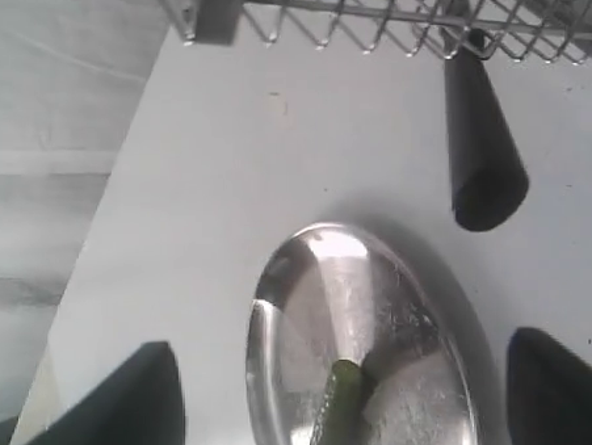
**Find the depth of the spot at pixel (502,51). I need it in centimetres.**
36 centimetres

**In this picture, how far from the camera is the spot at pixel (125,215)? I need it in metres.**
0.88 metres

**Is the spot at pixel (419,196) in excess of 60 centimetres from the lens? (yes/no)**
No

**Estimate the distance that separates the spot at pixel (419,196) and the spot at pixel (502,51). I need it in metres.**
0.10 metres

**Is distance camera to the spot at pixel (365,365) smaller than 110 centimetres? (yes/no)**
Yes

